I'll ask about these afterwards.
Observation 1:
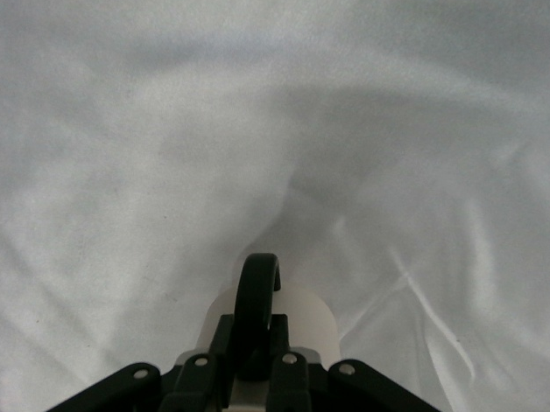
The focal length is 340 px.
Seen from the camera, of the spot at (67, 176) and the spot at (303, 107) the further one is the spot at (67, 176).
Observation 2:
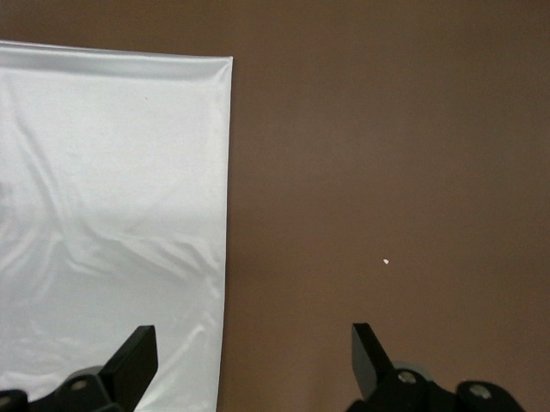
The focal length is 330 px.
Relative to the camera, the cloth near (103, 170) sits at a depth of 58.8 centimeters.
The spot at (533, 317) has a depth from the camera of 64.5 centimeters.
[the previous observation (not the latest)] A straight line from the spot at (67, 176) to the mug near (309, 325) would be 17.7 centimeters long.
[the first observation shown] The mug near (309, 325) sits 17.4 centimeters from the camera.
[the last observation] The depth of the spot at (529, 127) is 60.6 centimeters.
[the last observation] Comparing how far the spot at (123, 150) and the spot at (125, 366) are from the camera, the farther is the spot at (123, 150).
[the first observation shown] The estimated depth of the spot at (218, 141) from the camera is 19.8 centimeters.
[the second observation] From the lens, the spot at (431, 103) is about 59.7 centimeters away.
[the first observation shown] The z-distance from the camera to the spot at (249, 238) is 22.6 centimeters.
